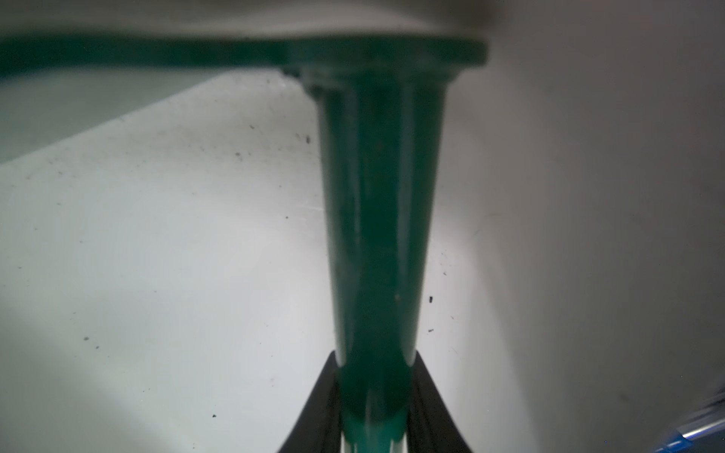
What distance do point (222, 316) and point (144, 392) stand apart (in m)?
0.09

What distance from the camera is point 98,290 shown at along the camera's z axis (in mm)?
122

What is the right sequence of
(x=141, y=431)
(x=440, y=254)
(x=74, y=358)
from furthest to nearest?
(x=141, y=431)
(x=74, y=358)
(x=440, y=254)

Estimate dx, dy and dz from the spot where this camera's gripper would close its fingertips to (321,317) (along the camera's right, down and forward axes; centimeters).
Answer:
(-2.4, -0.5, 3.6)

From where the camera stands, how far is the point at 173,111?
8.4 centimetres

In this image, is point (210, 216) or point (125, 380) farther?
point (125, 380)

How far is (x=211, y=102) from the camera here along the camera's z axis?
0.273 ft

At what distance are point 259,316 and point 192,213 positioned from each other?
0.06 meters

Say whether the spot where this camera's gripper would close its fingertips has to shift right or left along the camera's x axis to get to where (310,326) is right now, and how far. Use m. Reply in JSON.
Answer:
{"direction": "left", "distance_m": 0.030}

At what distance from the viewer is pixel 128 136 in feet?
0.29

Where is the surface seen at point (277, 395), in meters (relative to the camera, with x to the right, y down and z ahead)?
(-0.058, 0.104, 0.164)

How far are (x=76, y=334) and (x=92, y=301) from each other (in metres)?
0.03

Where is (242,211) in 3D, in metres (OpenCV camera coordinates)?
(-0.050, -0.004, 0.102)

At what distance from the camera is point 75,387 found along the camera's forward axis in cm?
14.9

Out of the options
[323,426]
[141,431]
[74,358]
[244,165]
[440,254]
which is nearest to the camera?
[323,426]

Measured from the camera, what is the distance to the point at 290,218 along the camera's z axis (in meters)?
0.10

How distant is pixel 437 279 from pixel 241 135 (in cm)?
10.0

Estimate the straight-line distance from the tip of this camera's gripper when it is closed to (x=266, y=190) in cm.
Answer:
7.4

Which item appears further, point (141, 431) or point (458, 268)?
point (141, 431)

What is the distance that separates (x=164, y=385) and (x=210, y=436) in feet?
0.20

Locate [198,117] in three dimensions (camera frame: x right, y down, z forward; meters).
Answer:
(-0.057, -0.033, 0.085)

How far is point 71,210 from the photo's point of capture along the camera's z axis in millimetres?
102

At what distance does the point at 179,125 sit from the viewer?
8.7cm

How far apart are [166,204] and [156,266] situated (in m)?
0.03

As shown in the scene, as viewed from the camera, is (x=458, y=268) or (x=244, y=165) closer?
(x=244, y=165)

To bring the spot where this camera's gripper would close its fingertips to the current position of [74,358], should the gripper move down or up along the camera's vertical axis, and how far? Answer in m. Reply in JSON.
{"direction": "down", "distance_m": 0.021}

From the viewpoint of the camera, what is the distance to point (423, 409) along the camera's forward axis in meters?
0.07
